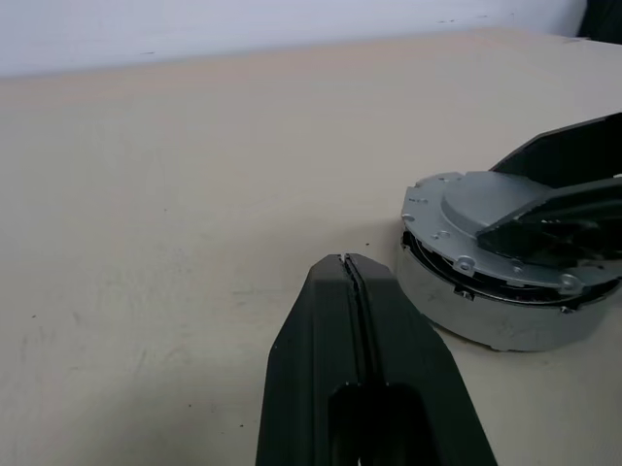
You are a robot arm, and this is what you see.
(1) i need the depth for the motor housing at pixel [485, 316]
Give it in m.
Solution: I'd say 0.143 m.
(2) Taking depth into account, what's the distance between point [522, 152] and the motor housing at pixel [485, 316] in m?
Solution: roughly 0.085 m
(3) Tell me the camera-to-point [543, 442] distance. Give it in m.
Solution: Approximately 0.121 m.
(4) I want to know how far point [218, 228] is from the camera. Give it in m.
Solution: About 0.224 m from the camera.
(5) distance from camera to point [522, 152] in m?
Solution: Estimated at 0.178 m.
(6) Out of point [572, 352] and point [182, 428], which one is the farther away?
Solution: Point [572, 352], by depth.
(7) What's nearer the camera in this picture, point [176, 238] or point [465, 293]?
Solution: Pretty sure it's point [465, 293].
